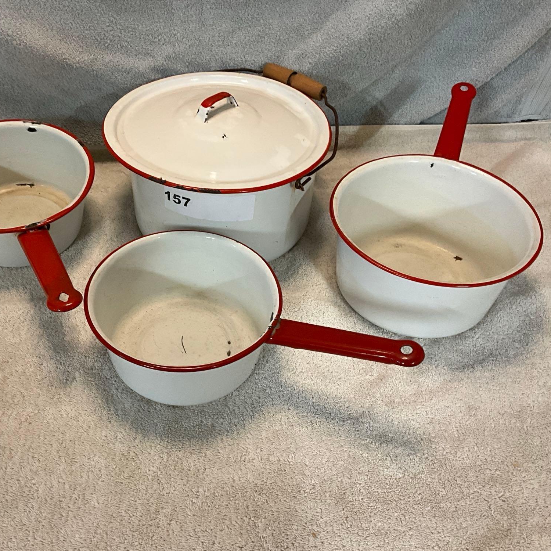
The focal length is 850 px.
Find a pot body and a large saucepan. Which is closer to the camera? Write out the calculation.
Pot body: at (227, 213), depth ≈ 81.9 cm
Large saucepan: at (431, 234), depth ≈ 92.2 cm
Depths: 81.9 < 92.2
Closer to the camera: pot body
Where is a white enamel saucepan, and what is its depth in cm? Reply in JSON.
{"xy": [202, 316], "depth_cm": 85.4}
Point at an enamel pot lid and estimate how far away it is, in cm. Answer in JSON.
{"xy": [217, 131], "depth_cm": 82.9}
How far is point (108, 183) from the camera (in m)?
1.005
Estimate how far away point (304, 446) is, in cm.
76.3
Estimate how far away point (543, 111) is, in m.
1.066
